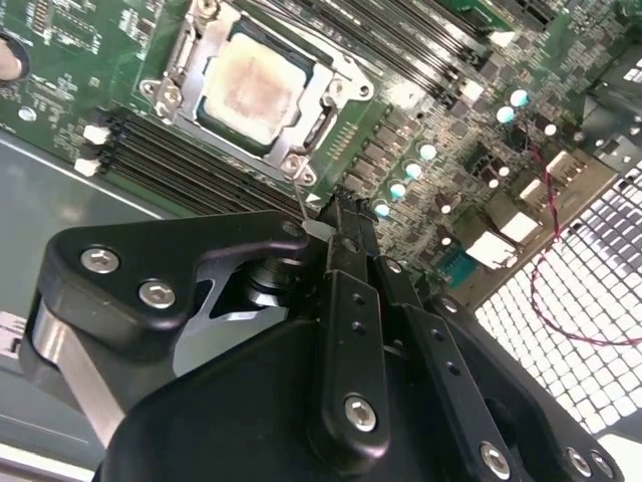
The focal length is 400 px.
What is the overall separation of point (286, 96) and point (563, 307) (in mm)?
162

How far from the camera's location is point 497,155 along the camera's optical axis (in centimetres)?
21.4

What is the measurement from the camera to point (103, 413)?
0.064m

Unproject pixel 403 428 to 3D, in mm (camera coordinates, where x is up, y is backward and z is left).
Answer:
(-34, -71, -15)

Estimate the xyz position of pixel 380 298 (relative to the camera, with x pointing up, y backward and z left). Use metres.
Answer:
(-0.016, -0.109, -0.017)

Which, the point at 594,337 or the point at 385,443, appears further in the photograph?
the point at 594,337

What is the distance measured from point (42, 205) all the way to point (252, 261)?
0.630 feet

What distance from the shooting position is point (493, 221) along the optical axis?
0.220 meters

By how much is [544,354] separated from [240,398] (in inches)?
6.36

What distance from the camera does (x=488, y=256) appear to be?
216mm

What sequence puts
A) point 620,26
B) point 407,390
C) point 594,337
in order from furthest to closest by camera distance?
point 620,26, point 594,337, point 407,390

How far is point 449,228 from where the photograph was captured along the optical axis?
240 millimetres

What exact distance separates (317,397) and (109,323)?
0.119 feet

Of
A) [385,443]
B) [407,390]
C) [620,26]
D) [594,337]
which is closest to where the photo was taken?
[385,443]

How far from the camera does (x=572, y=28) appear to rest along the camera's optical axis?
182 millimetres

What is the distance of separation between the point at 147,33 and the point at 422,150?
0.478ft

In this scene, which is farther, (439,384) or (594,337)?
(594,337)

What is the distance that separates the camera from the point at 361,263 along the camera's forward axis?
0.116 meters

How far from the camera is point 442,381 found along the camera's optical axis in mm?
77

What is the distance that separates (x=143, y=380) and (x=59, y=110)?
0.658 feet

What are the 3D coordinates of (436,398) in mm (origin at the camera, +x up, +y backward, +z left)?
(-30, -74, -22)

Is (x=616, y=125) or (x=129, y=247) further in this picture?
(x=616, y=125)

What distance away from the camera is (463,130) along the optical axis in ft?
0.681
